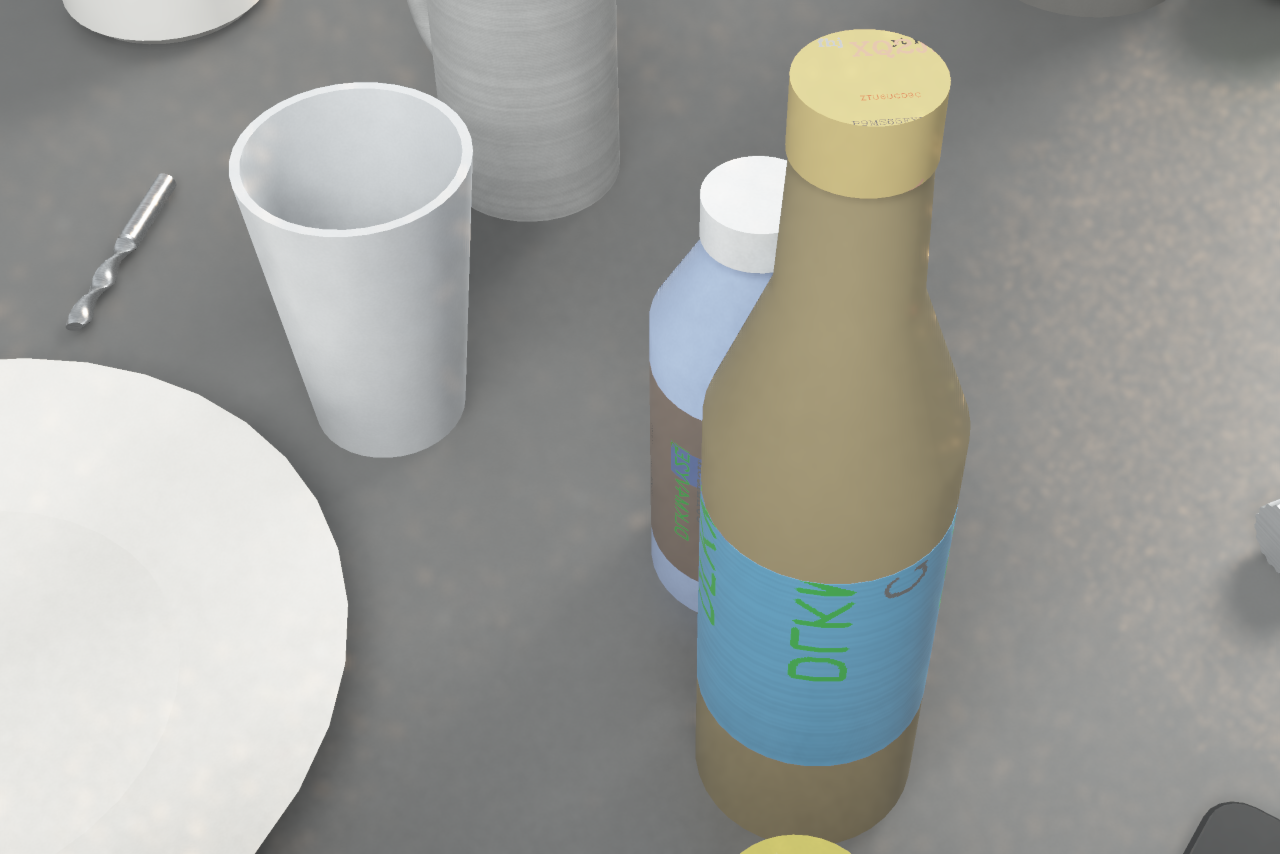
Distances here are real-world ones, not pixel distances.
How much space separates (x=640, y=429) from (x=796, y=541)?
20.1 cm

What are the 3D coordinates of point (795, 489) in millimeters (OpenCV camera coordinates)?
(33, 13, 388)

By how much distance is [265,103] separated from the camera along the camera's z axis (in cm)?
71.4

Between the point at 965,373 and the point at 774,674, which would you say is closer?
the point at 774,674

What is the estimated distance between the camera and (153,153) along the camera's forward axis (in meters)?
0.693

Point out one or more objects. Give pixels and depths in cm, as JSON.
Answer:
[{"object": "cup", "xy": [373, 282], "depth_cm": 52.0}]

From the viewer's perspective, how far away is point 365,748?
0.513m

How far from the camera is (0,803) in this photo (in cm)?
49.8

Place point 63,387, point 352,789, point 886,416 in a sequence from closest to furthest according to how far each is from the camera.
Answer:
point 886,416 → point 352,789 → point 63,387

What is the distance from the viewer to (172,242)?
659mm

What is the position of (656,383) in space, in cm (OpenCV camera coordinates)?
(0.4, -1.2, 49.2)

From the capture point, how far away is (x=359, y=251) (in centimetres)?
50.9

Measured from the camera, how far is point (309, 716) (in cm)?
49.8

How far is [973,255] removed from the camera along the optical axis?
650 mm

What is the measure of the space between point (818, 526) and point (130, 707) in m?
0.230

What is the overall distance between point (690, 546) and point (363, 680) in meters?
0.103

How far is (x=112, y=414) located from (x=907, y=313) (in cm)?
30.5

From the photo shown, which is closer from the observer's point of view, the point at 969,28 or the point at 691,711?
the point at 691,711
